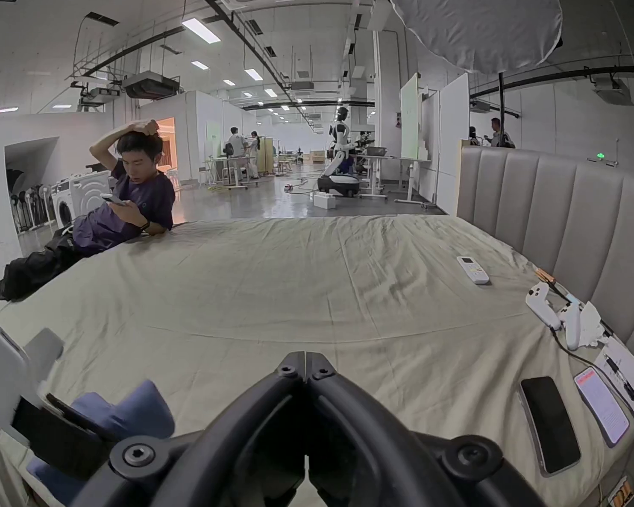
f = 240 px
How far is pixel x=104, y=328 from me, looking through this camera?
a: 35 cm
b: 24 cm
c: 16 cm

a

Which is farther from the spot the photo was taken from, pixel x=348, y=197 or pixel x=127, y=208?
a: pixel x=127, y=208
b: pixel x=348, y=197

b

Pixel x=350, y=366 is how far from the camera?
a: 91 cm
b: 33 cm
c: 55 cm
d: 20 cm

b

If you measured from the camera, would pixel x=495, y=158 or pixel x=294, y=268 be closer?
a: pixel x=294, y=268
b: pixel x=495, y=158

a

How far is pixel x=294, y=268 away from pixel x=127, y=208?
a: 139 cm
b: 71 cm

b

